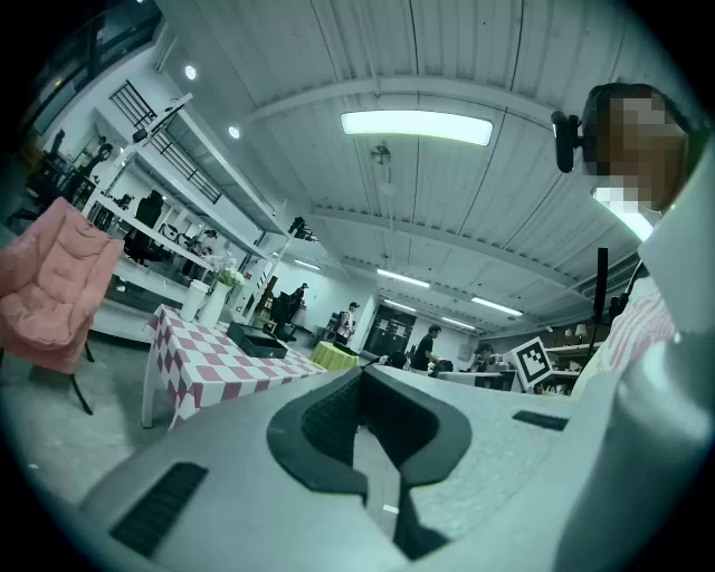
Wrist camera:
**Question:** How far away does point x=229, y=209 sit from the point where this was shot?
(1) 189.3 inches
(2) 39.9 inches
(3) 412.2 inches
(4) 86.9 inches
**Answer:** 1

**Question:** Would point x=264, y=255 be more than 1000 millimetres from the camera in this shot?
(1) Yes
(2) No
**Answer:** 1

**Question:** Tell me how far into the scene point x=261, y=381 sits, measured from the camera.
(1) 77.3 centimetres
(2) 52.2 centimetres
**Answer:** 2

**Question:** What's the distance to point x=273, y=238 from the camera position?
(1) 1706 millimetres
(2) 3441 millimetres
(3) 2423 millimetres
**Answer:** 3

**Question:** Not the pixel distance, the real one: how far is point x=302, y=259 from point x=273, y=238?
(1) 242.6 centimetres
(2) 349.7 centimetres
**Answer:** 2

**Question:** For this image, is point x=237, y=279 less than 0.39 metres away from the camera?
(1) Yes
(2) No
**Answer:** 2

